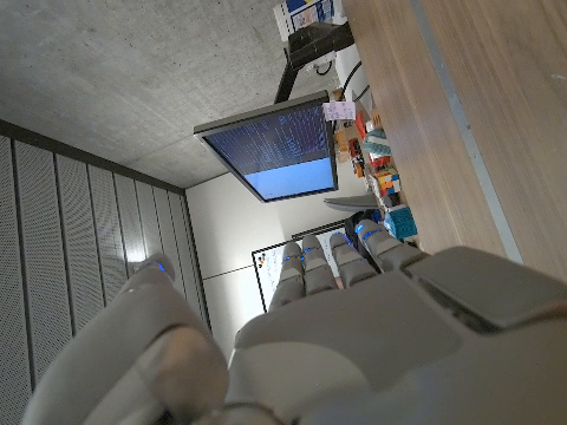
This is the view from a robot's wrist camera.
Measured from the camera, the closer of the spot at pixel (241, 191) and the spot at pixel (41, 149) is the spot at pixel (41, 149).
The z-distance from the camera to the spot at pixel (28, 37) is 3 ft.
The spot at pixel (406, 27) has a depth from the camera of 1 ft.
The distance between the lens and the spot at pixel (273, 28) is 4 ft.
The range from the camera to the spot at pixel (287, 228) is 8 ft.
